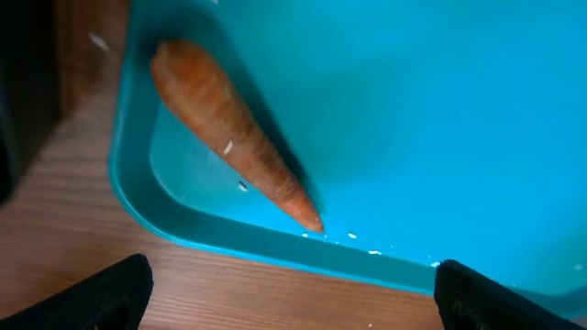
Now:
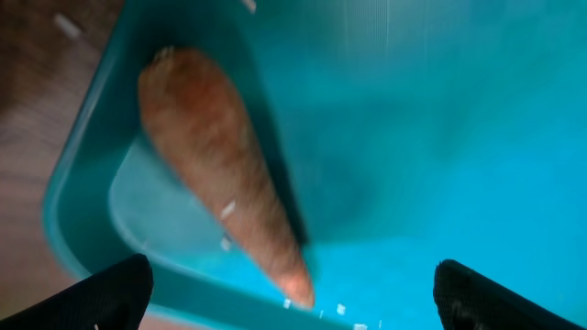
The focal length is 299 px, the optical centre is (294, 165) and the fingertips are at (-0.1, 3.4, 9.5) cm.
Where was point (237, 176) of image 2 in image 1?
[228, 122]
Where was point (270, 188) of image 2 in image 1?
[258, 130]
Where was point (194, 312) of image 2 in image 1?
[228, 245]
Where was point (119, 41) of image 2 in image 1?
[132, 46]
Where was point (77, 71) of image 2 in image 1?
[111, 74]
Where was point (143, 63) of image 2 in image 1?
[151, 56]
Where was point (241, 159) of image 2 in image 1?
[228, 108]
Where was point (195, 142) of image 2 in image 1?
[192, 101]
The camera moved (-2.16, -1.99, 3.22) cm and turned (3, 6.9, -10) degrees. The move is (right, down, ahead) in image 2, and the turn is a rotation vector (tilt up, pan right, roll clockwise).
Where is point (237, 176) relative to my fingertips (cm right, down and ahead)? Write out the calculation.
Match in image 1: (228, 122)
Lens distortion: small
Corrected for the turn = (228, 122) rotated by (-3, -6.9, 10) degrees = (197, 122)
Parallax in y = 122 - 176 = -54 px
Pixels from centre = 122 - 165 = -43 px
Depth = (focal length × move down - pixels from centre × move ahead) / parallax = (299 × (-1.99) - (-43) × 3.22) / (-54) = (-595.01 - (-138.46)) / (-54) = -456.55 / (-54) = 8.5 cm
Right of the camera = (x - centre x) × depth / focal length = (237 - 294) × 8.5 / 299 = -1.6 cm
Down from the camera = (y - centre y) × depth / focal length = (176 - 165) × 8.5 / 299 = 0.3 cm
Offset = (right, down, depth) - fingertips = (-1.6, 0.3, 8.5) - (-0.1, 3.4, 9.5) = (-1.5, -3.1, -1.0) cm
If I closed now, would that point be between the fingertips? no
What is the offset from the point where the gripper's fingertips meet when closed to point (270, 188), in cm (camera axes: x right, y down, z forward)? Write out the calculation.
Match in image 1: (258, 130)
Lens distortion: small
Corrected for the turn = (258, 130) rotated by (-3, -6.9, 10) degrees = (227, 136)
Parallax in y = 136 - 188 = -52 px
Pixels from centre = 136 - 165 = -29 px
Depth = (focal length × move down - pixels from centre × move ahead) / parallax = (299 × (-1.99) - (-29) × 3.22) / (-52) = (-595.01 - (-93.38)) / (-52) = -501.63 / (-52) = 9.6 cm
Right of the camera = (x - centre x) × depth / focal length = (270 - 294) × 9.6 / 299 = -0.8 cm
Down from the camera = (y - centre y) × depth / focal length = (188 - 165) × 9.6 / 299 = 0.7 cm
Offset = (right, down, depth) - fingertips = (-0.8, 0.7, 9.6) - (-0.1, 3.4, 9.5) = (-0.7, -2.7, 0.1) cm
If I closed now, would that point be between the fingertips? no
